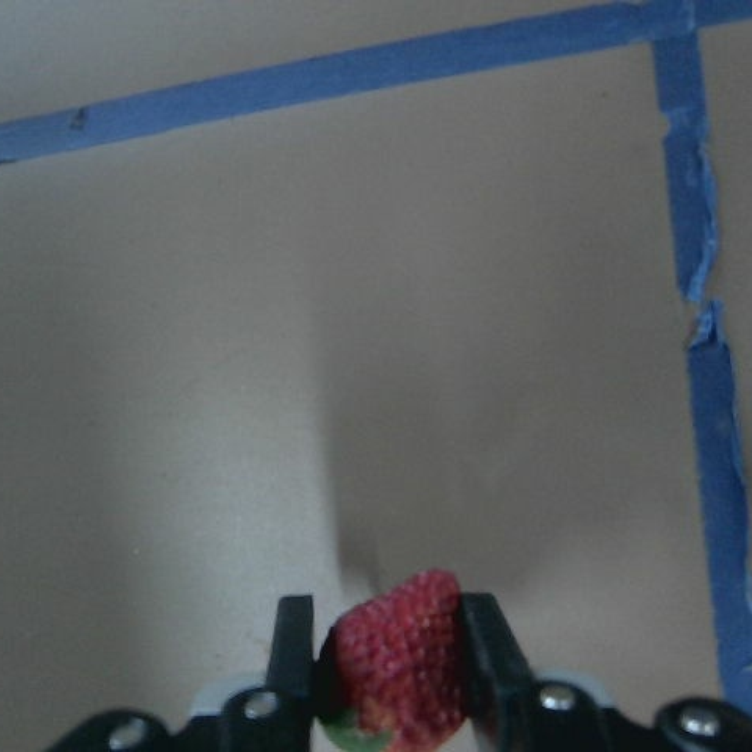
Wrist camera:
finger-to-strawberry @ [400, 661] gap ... 2.8 cm
